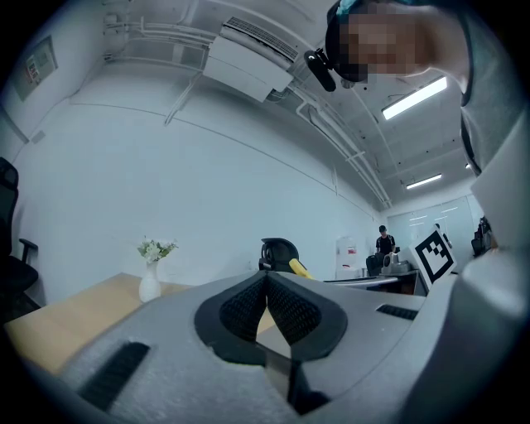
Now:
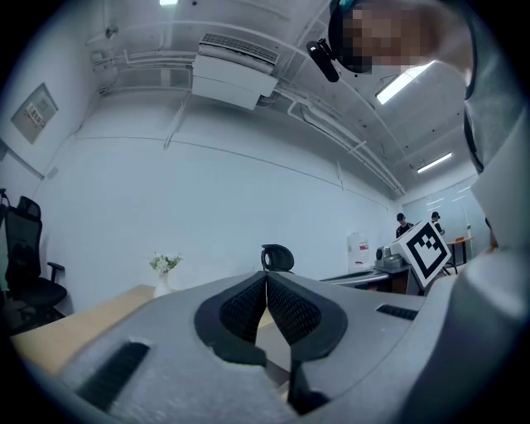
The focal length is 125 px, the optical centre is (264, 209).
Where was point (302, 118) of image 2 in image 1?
[309, 120]
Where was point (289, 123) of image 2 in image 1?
[293, 122]
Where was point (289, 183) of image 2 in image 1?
[289, 181]
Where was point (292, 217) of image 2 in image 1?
[289, 215]
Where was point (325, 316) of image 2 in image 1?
on the gripper
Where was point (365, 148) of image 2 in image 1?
[362, 158]
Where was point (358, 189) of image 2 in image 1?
[349, 196]
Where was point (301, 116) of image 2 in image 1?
[308, 117]
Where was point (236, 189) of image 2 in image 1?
[237, 178]
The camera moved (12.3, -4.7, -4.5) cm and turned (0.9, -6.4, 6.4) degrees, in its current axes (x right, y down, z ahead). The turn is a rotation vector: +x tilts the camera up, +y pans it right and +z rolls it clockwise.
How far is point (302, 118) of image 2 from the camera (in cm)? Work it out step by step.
Match in image 1: (309, 120)
Lens distortion: too large to triangulate
Depth ≈ 149.5 cm
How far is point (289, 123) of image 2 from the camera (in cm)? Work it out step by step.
Match in image 1: (293, 122)
Lens distortion: too large to triangulate
Depth ≈ 197.8 cm
